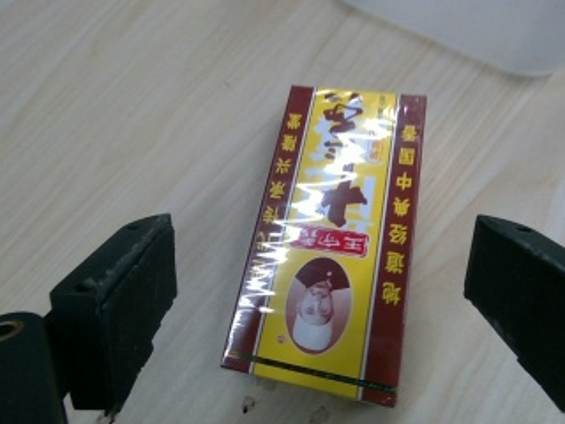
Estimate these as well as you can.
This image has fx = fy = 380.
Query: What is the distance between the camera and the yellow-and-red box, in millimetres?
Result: Close to 142mm.
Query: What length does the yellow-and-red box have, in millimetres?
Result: About 118mm, I think.
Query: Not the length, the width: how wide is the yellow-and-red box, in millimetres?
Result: Around 58mm, I'd say.
